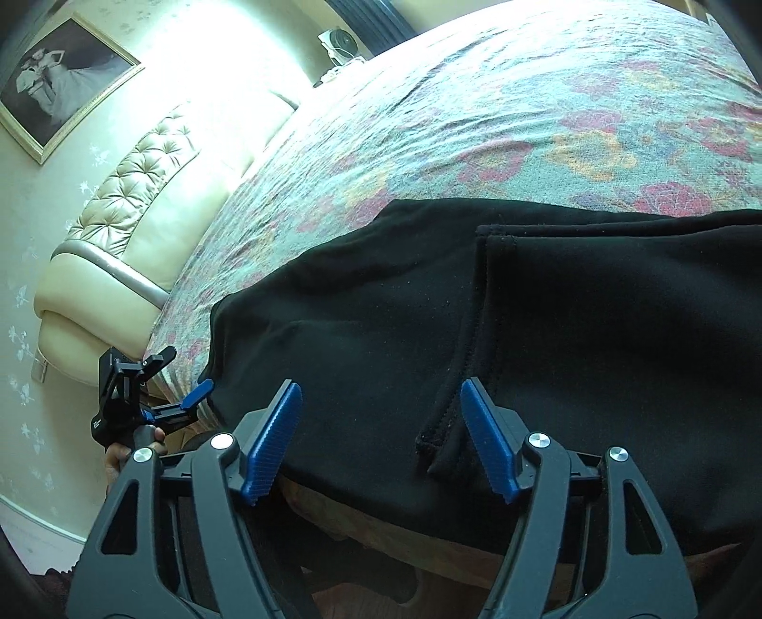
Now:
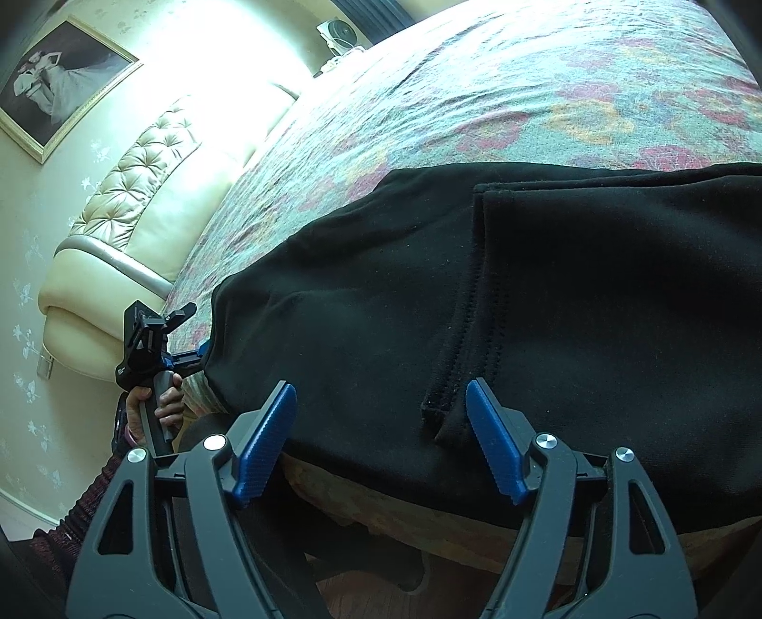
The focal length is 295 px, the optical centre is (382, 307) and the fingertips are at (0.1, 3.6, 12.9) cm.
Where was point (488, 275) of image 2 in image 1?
[487, 323]
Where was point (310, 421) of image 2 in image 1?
[308, 452]
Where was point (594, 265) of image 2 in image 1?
[590, 317]
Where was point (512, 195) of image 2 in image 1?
[515, 242]
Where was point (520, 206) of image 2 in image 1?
[522, 254]
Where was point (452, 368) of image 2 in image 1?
[448, 407]
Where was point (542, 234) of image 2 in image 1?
[541, 285]
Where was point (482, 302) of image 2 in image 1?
[480, 350]
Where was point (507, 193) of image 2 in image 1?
[510, 239]
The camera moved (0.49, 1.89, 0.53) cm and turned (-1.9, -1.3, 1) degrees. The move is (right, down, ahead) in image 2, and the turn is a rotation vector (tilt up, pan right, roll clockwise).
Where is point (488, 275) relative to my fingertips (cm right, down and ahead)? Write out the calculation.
Same point in image 1: (487, 323)
Lens distortion: too large to triangulate
Depth by eye ≈ 14.4 cm
Right of the camera ≈ 5.5 cm
Down from the camera ≈ -1.7 cm
From the fingertips = (right, down, depth) − fingertips = (5.5, -1.7, 14.4) − (0.1, 3.6, 12.9) = (5.4, -5.3, 1.5) cm
Would the fingertips close on that exact spot? no
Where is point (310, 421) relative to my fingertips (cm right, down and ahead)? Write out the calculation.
Same point in image 1: (308, 452)
Lens distortion: too large to triangulate
Depth by eye ≈ 17.4 cm
Right of the camera ≈ -4.6 cm
Down from the camera ≈ 7.3 cm
From the fingertips = (right, down, depth) − fingertips = (-4.6, 7.3, 17.4) − (0.1, 3.6, 12.9) = (-4.7, 3.7, 4.5) cm
Would the fingertips close on that exact spot? no
